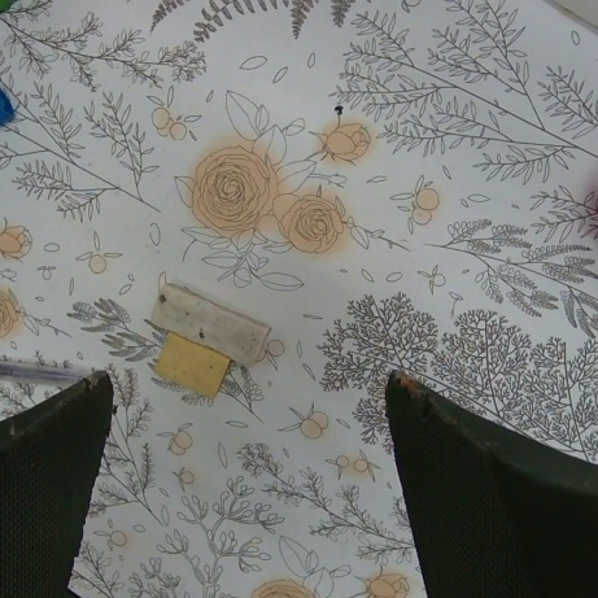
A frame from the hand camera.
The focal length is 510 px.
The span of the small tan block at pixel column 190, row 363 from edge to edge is 2.1 cm.
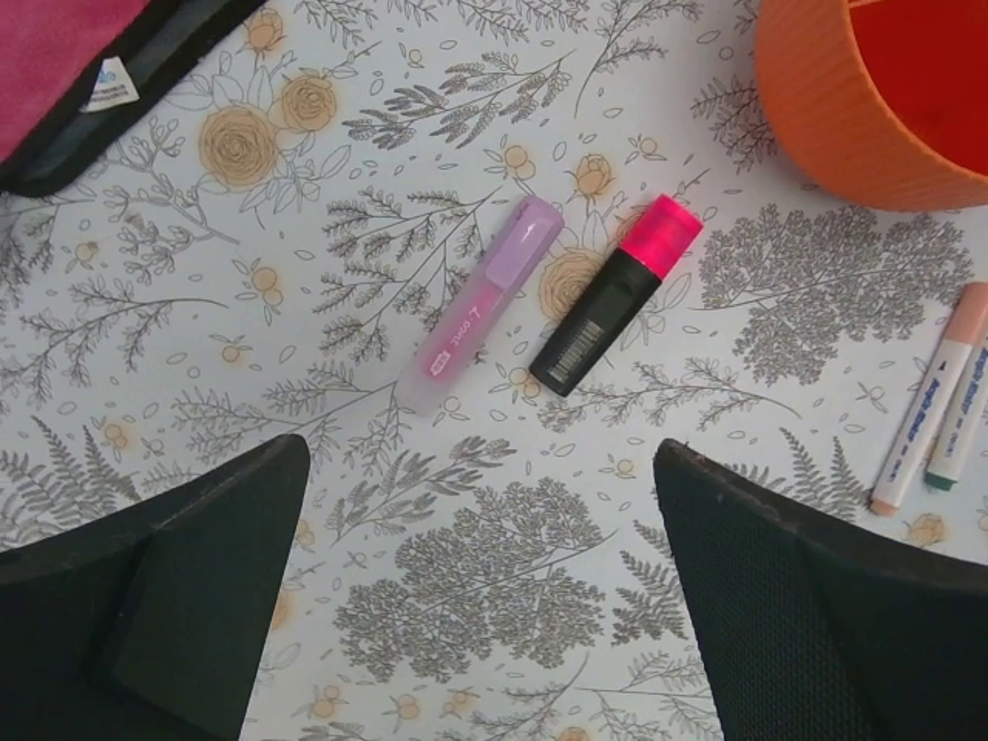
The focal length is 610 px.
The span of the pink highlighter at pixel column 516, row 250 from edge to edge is 2.2 cm.
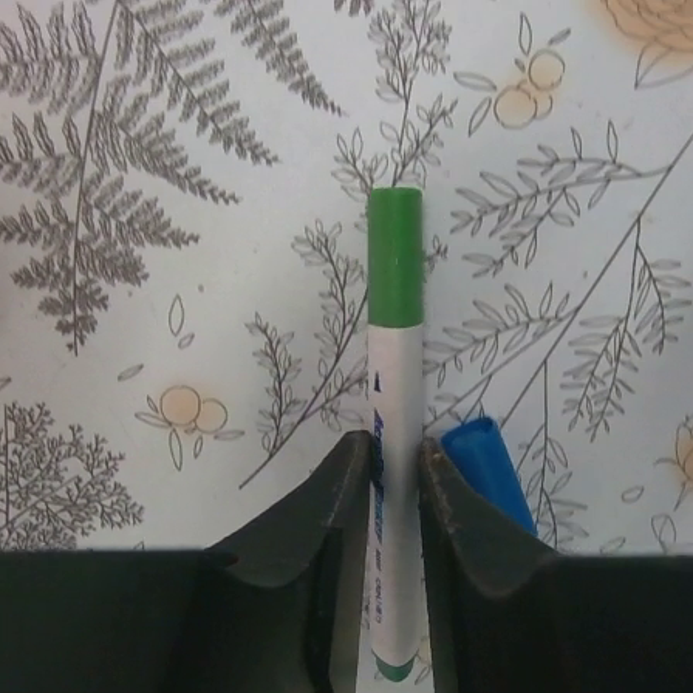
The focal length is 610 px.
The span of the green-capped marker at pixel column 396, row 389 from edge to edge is 1.1 cm.
